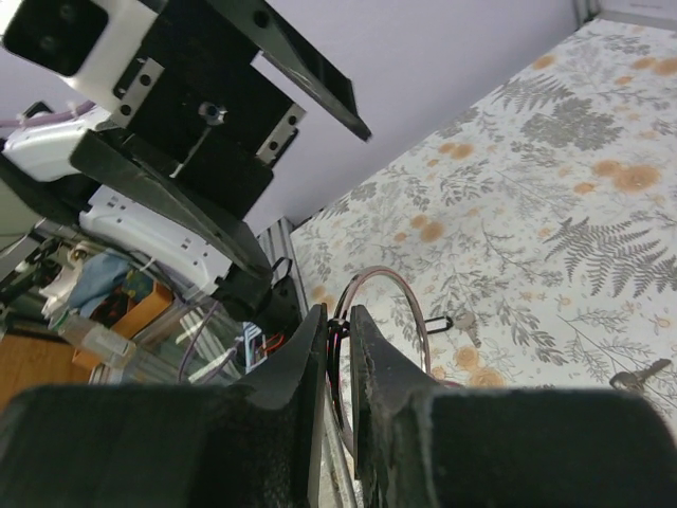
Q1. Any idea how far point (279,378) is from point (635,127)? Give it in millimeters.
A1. 645 millimeters

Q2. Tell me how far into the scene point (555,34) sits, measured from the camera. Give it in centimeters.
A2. 81.6 centimeters

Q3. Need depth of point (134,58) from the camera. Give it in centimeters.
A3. 21.2 centimeters

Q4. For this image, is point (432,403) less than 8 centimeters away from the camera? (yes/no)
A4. yes

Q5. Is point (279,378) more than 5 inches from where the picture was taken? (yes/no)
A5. no

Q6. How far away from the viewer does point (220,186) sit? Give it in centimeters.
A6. 25.6 centimeters

